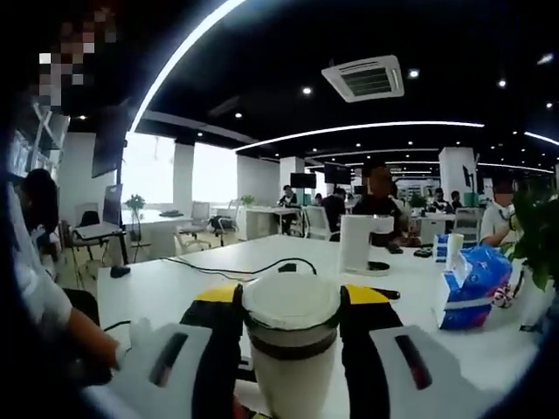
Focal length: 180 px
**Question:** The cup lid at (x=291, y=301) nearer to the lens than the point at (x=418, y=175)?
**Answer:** Yes

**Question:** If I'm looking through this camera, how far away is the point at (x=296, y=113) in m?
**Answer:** 3.75 meters

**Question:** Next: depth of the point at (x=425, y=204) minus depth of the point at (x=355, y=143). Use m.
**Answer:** -2.73 meters

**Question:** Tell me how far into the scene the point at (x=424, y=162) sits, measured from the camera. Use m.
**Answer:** 4.78 meters

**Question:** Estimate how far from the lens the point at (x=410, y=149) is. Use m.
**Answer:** 4.73 meters

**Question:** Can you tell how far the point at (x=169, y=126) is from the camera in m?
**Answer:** 3.92 meters

